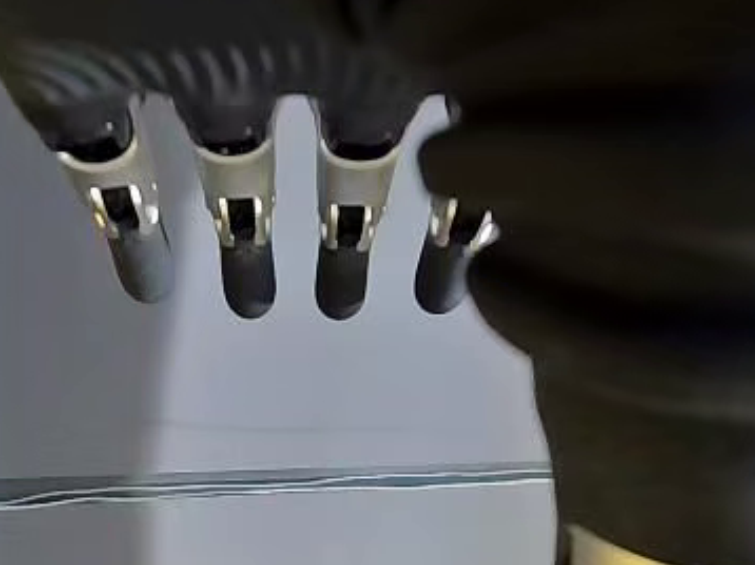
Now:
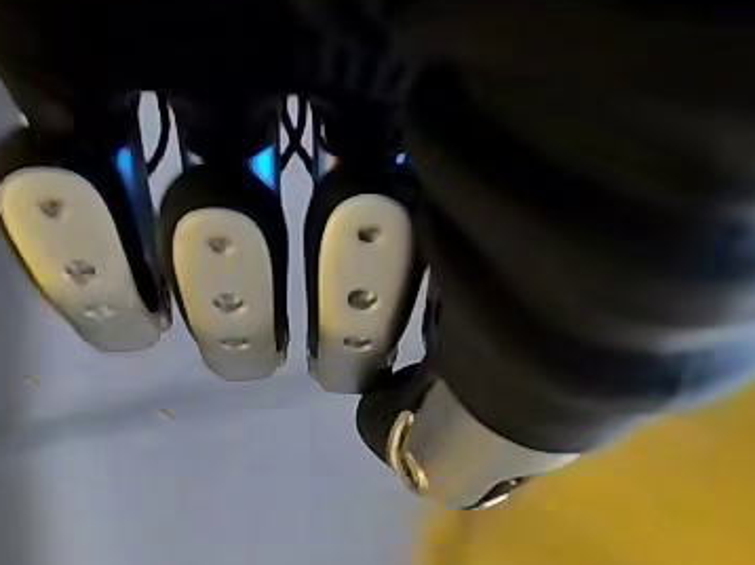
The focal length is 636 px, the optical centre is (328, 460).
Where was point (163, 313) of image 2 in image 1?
on the gripper
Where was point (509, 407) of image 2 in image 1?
on the gripper
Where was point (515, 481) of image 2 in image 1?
on the gripper
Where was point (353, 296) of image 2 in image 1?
moved
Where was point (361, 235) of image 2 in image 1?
moved
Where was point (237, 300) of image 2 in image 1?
moved
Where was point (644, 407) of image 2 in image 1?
on the gripper
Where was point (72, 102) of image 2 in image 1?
on the gripper
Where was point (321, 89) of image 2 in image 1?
on the gripper
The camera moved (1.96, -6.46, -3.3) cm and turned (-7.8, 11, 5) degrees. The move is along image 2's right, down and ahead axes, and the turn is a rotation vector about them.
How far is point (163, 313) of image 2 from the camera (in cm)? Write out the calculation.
Match in image 1: it moves with the camera, so can't triangulate
Estimated depth ~ 10.8 cm
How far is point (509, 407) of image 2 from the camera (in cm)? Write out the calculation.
Match in image 1: it moves with the camera, so can't triangulate
Estimated depth ~ 7.6 cm
